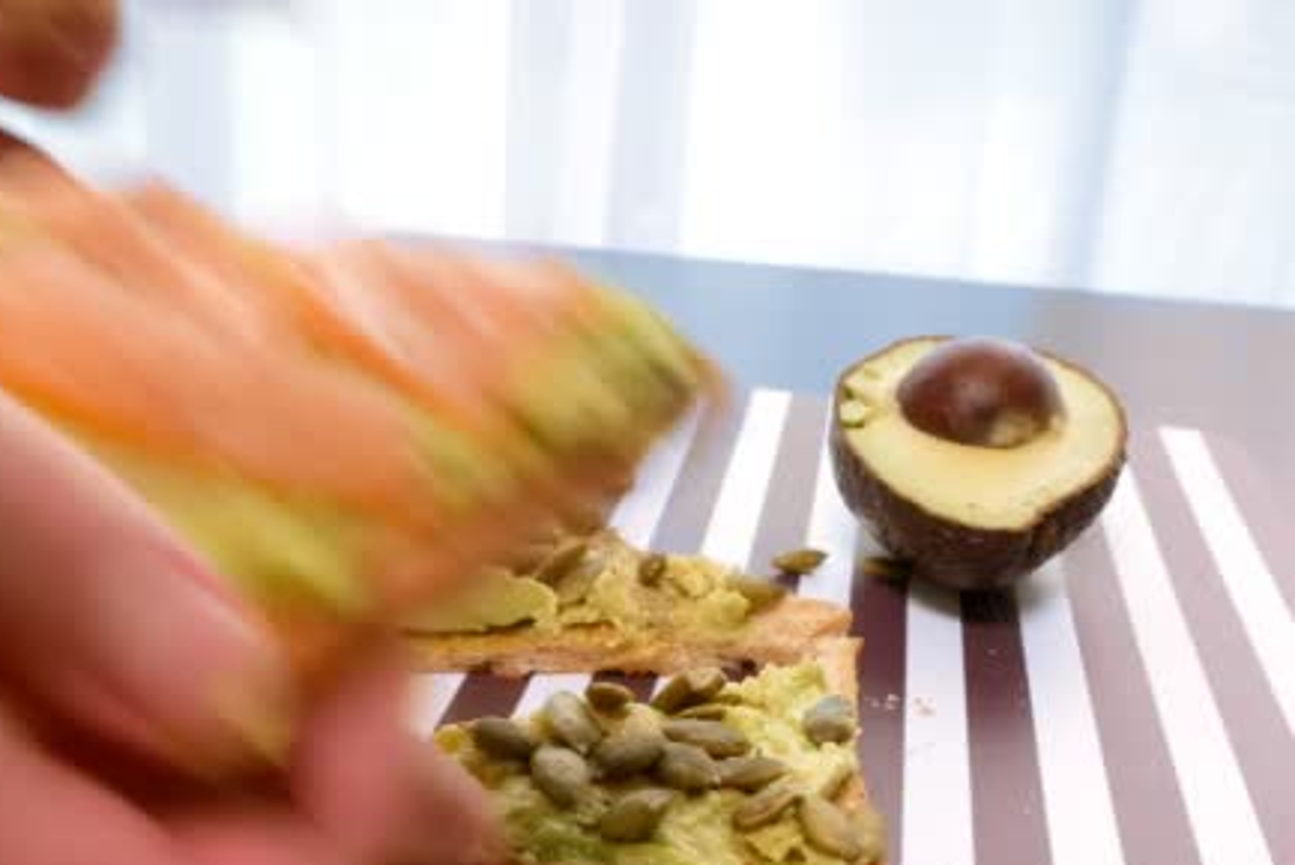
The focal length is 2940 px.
Q: In the real world, how wide is the halved avocado at (973, 456)?
A) 2.8 inches B) 1.5 inches
A: A
Q: How long does the pile of pumpkin seeds at (677, 761) measure from end to end?
A) 5.1 inches B) 2.2 inches C) 3.3 inches D) 7.6 inches
A: C
